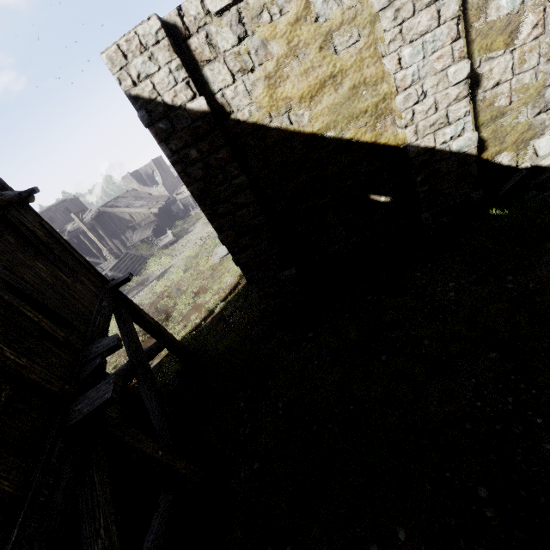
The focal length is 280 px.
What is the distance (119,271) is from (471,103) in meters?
23.7

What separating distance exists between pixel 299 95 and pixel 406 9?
216 cm

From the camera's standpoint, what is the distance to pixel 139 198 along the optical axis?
3438cm

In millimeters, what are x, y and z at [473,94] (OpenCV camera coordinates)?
(4063, -3693, 5641)

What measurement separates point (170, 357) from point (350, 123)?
32.8ft

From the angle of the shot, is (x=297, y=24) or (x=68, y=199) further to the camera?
(x=68, y=199)

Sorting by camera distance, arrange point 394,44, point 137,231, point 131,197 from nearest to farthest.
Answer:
point 394,44
point 137,231
point 131,197

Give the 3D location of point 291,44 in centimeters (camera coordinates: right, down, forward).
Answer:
(31, -432, 515)

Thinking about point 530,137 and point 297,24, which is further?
point 530,137

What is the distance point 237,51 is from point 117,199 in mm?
34243

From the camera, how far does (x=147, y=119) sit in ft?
18.2

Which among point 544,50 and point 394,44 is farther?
point 544,50

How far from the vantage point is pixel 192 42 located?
516cm

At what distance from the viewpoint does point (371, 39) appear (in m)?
5.12

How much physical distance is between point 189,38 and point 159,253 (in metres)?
21.7

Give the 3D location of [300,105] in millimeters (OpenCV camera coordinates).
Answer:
(521, -3491, 5656)

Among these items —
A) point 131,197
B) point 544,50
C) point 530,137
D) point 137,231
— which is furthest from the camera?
point 131,197

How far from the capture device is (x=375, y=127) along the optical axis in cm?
592

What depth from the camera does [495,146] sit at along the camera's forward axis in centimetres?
611

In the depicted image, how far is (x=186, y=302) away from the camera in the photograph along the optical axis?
51.2 feet

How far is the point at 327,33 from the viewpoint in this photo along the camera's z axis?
199 inches

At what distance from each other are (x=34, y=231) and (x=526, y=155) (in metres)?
10.8

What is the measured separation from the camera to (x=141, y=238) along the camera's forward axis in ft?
95.9
